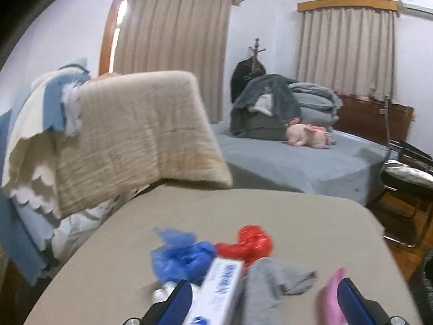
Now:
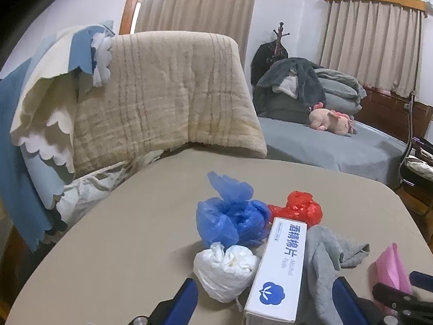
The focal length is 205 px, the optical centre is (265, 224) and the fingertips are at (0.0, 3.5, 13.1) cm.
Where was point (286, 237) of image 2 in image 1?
[219, 277]
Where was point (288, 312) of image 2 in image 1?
out of view
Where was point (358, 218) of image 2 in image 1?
[314, 242]
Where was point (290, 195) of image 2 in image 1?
[240, 231]
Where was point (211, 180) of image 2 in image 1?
[157, 233]
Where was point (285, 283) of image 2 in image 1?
[212, 317]
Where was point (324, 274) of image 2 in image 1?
[253, 307]
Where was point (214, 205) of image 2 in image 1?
[162, 252]
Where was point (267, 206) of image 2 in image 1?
[213, 246]
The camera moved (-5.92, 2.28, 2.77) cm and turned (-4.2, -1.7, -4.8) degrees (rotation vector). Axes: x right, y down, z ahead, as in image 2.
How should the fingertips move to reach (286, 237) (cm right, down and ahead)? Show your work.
Match in image 1: (219, 277)
Lens distortion: small
Corrected for the turn = (219, 277) rotated by (4.2, 1.7, 4.8) degrees = (222, 257)
Disparity in x = 222 − 286 = -64 px
Pixels from centre = 222 − 265 = -43 px
Depth = (focal length × move right − pixels from centre × move ahead) ÷ disparity = (205 × (-5.92) − (-43) × 2.77) ÷ (-64) = (-1213.6 − (-119.11)) ÷ (-64) = -1094.49 ÷ (-64) = 17.1 cm
Right of the camera = (x − centre x) × depth ÷ focal length = (286 − 265) × 17.1 ÷ 205 = 1.8 cm
Down from the camera = (y − centre y) × depth ÷ focal length = (237 − 224) × 17.1 ÷ 205 = 1.1 cm
Offset = (right, down, depth) − fingertips = (1.8, 1.1, 17.1) − (0.0, 3.5, 13.1) = (1.8, -2.4, 4.0) cm
Between the fingers? no
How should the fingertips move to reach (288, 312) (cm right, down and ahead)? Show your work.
Match in image 1: out of view, so can't triangulate
Depth by eye ≈ 11.5 cm
Right of the camera ≈ 1.4 cm
Down from the camera ≈ 5.3 cm
Offset = (right, down, depth) − fingertips = (1.4, 5.3, 11.5) − (0.0, 3.5, 13.1) = (1.4, 1.8, -1.6) cm
Between the fingers? maybe
